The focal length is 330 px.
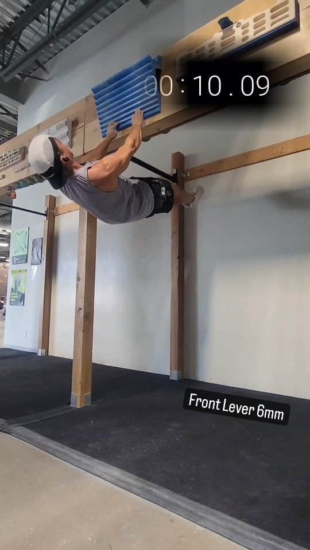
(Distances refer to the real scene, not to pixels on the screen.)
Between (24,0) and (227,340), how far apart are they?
5.01 m

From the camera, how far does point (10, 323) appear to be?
19.5 feet

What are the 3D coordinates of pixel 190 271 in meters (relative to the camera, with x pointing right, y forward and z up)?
(0.40, 3.71, 0.04)

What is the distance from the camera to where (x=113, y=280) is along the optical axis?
442cm

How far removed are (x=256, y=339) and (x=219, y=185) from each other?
165 centimetres

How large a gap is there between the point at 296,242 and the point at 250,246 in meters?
0.43

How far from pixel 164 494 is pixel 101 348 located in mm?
3084

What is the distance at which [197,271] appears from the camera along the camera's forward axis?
365 cm

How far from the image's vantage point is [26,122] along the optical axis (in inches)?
242

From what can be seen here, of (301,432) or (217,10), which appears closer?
(301,432)

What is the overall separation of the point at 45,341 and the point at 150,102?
395 cm

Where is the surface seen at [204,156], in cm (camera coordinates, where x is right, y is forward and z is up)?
(56, 374, 133)

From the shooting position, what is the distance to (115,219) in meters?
2.62

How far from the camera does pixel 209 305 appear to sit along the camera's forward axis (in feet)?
11.5

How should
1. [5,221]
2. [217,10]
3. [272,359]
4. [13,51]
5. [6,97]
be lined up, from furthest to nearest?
[5,221] > [6,97] > [13,51] > [217,10] > [272,359]

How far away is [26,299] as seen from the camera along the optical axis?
5.72 metres

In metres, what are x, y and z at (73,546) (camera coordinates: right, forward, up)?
(-0.29, 1.17, -0.95)

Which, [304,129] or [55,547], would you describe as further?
[304,129]

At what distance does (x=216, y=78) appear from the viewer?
1.95m

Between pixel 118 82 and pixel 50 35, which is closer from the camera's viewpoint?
pixel 118 82

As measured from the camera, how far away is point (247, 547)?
116 centimetres

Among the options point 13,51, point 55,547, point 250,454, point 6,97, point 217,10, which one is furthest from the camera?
point 6,97

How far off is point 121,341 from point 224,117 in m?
2.88
